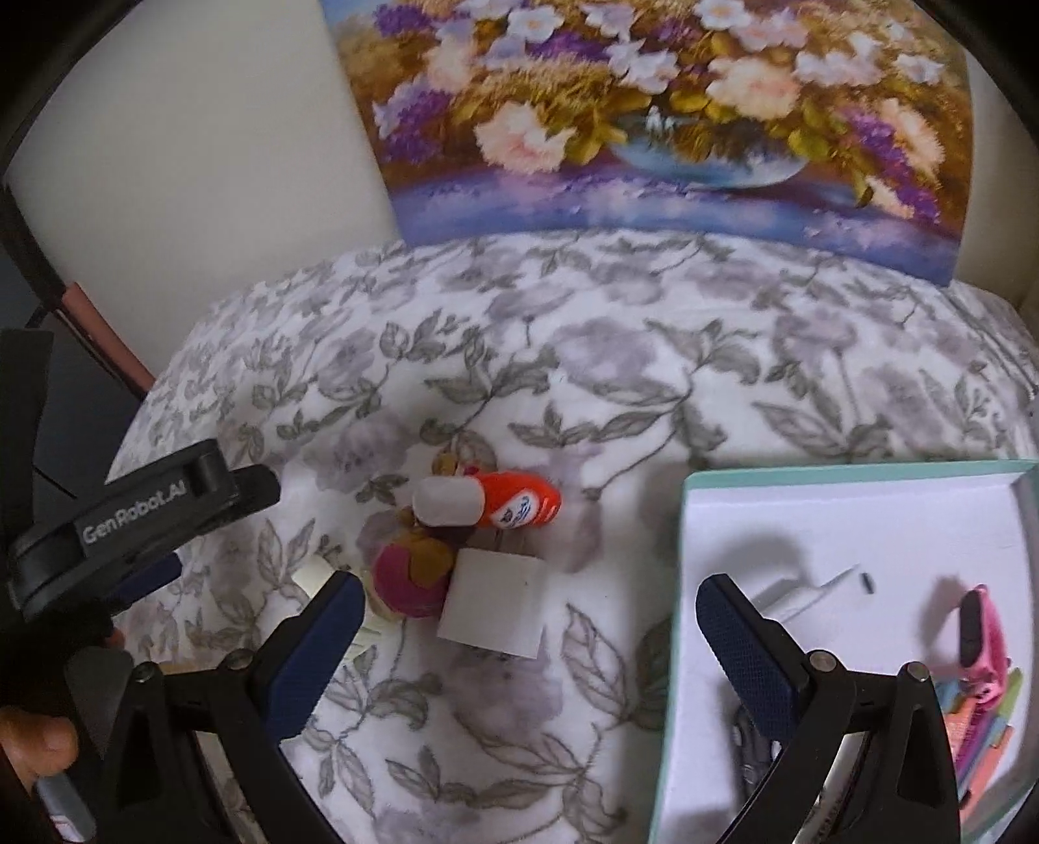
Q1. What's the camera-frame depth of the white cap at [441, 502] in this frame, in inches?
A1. Maybe 5.6 in.

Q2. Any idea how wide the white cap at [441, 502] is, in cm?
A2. About 1.9 cm across.

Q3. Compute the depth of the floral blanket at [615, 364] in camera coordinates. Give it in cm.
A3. 22.6 cm from the camera.

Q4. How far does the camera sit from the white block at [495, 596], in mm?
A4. 157 mm or so.

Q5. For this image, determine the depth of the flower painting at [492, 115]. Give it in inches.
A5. 9.8 in or so.

